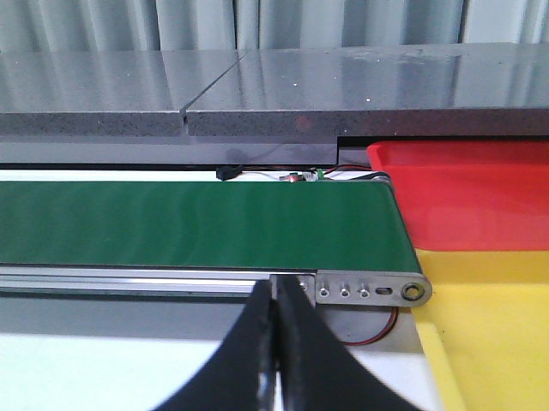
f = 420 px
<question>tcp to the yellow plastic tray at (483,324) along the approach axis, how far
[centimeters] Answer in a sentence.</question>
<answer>Only counting the approach direction, the yellow plastic tray is forward of the fingertip plane by 19 centimetres.</answer>
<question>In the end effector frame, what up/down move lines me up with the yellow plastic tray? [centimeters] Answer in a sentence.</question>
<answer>From the hand camera's perspective, the yellow plastic tray is offset from the gripper centerline by 15 centimetres down.</answer>
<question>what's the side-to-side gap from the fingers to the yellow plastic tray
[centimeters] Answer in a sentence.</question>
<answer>In the left-right direction, the yellow plastic tray is displaced from the claw by 17 centimetres right.</answer>
